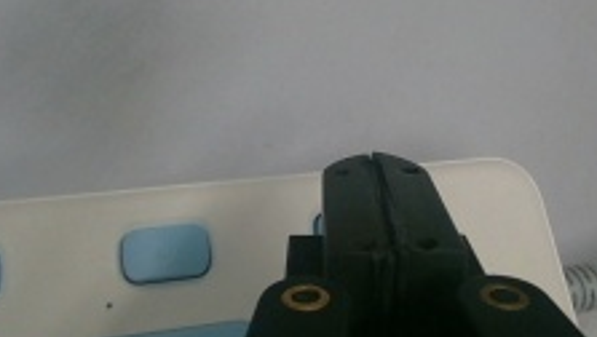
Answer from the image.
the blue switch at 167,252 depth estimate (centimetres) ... 13
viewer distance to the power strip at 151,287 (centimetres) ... 12
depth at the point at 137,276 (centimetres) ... 12
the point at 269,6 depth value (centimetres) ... 19
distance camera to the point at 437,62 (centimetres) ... 19
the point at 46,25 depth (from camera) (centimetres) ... 17
